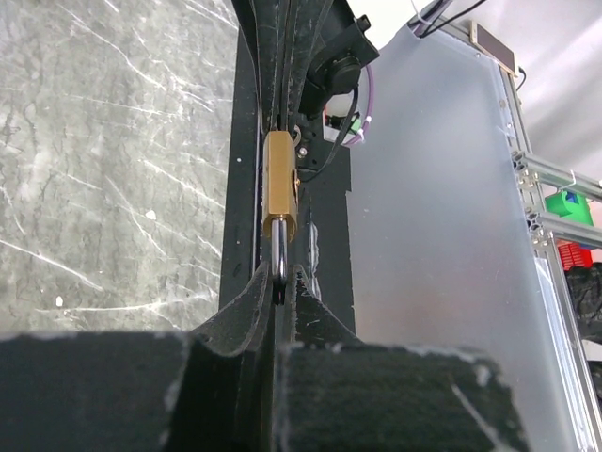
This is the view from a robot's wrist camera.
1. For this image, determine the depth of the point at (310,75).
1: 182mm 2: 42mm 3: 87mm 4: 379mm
4
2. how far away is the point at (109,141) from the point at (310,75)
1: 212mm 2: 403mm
1
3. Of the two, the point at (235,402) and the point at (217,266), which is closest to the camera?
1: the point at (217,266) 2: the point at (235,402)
2
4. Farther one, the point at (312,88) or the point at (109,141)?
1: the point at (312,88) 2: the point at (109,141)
1
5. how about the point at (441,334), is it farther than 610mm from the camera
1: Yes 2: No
2
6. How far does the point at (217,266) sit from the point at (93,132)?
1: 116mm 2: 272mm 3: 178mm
3
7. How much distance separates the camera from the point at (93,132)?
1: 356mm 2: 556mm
1
